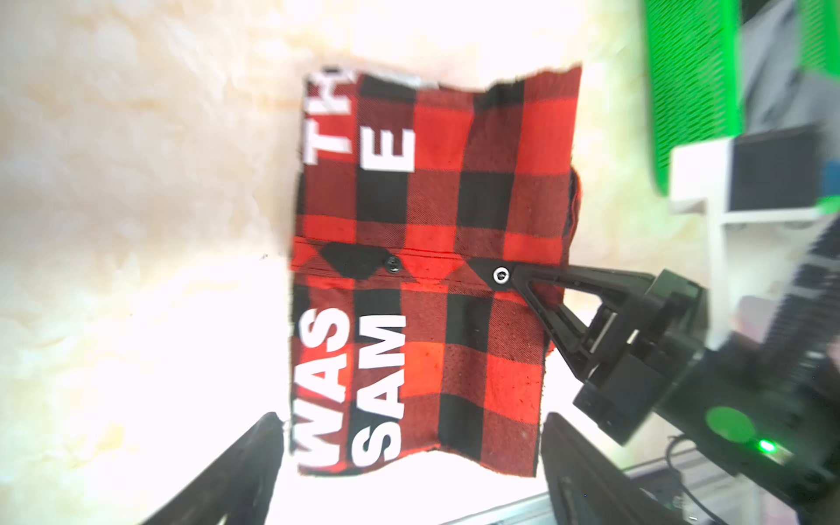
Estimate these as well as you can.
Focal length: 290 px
From the wrist cam's point of view, where is the flannel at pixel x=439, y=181 relative to the gripper's aim, horizontally and vertically?
right 25 millimeters, up 37 millimeters
If we only count the gripper's forward direction, how far is the dark button from the fingertips?
152 millimeters
Does the direction the gripper faces take it within 10 millimeters of the dark button? Write 1 for yes and 0 for no.
0
